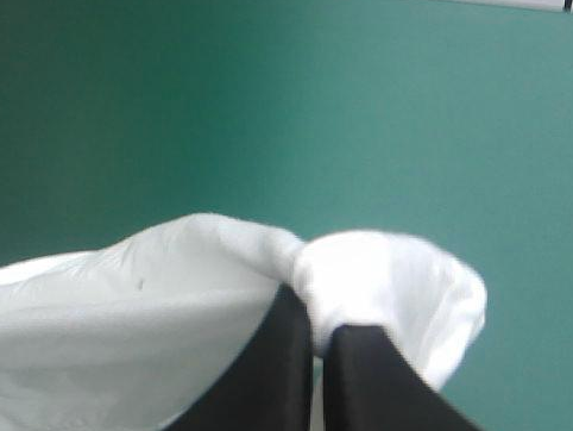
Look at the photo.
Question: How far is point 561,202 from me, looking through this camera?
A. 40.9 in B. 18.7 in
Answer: B. 18.7 in

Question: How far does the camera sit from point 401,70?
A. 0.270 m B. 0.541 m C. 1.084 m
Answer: B. 0.541 m

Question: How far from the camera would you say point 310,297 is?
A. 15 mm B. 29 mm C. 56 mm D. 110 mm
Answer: D. 110 mm

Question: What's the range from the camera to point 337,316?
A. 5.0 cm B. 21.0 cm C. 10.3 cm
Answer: C. 10.3 cm

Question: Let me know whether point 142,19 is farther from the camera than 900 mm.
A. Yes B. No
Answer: B. No

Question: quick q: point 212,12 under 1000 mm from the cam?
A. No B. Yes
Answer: B. Yes

